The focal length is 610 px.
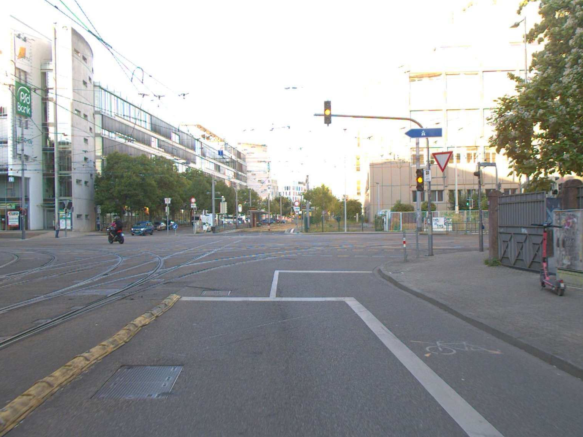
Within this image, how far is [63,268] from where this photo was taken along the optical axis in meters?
21.5

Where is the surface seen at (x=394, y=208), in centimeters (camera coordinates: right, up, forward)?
(1138, 110, 6731)

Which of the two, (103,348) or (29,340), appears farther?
(29,340)

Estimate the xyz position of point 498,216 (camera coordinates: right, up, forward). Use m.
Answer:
(5.60, 0.05, 16.43)

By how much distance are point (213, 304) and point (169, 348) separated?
3.96 metres

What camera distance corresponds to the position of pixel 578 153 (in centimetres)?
1842

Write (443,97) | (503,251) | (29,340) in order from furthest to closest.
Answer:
1. (443,97)
2. (503,251)
3. (29,340)

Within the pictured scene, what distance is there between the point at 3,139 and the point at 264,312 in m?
74.3

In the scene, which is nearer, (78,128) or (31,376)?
(31,376)

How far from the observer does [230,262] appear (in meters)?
21.7

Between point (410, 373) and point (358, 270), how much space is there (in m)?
12.6

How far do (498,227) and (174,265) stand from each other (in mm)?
10962

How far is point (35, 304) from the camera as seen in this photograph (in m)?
11.9

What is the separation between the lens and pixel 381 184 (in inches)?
3135

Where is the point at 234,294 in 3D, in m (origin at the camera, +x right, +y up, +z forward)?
(-1.22, -1.54, 13.09)

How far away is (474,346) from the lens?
7.59m

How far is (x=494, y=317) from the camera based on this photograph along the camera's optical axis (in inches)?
362

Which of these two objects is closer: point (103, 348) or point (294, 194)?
point (103, 348)

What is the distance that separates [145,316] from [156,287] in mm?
4651

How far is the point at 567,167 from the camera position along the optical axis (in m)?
21.9

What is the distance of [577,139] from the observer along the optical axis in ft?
69.4

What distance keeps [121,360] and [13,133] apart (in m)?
75.7

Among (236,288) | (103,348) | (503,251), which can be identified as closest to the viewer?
(103,348)
